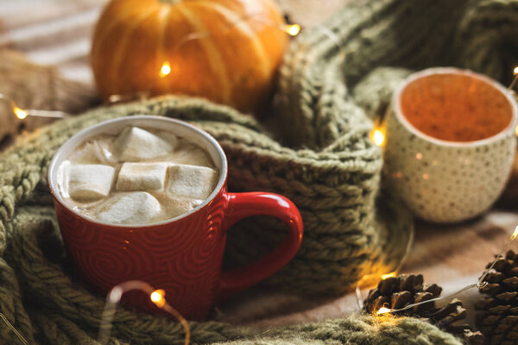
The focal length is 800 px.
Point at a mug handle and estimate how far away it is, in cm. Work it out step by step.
Pixel: (270, 259)
Endpoints: (223, 299), (276, 194)
Size in the image = √((276 − 223)² + (299 − 194)²) = 118 px
Real size ≈ 6.0 cm
Depth = focal length × real size / size in the image = 800 × 6.0 / 118 = 40.7 cm
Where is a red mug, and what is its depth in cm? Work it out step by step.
Pixel: (173, 238)
Endpoints: (57, 216), (293, 254)
Size in the image = √((293 − 57)² + (254 − 216)²) = 239 px
Real size ≈ 11.6 cm
Depth = focal length × real size / size in the image = 800 × 11.6 / 239 = 38.8 cm
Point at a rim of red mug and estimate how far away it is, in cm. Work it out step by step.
Pixel: (130, 120)
Endpoints: (49, 165), (227, 163)
Size in the image = √((227 − 49)² + (165 − 163)²) = 178 px
Real size ≈ 9.0 cm
Depth = focal length × real size / size in the image = 800 × 9.0 / 178 = 40.4 cm
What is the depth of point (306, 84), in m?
0.505
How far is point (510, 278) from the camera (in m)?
0.404
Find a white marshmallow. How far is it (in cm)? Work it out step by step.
Pixel: (130, 209)
Endpoints: (97, 215), (159, 204)
Size in the image = √((159 − 97)² + (215 − 204)²) = 63 px
Real size ≈ 2.9 cm
Depth = focal length × real size / size in the image = 800 × 2.9 / 63 = 36.8 cm
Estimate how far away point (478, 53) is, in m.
0.532
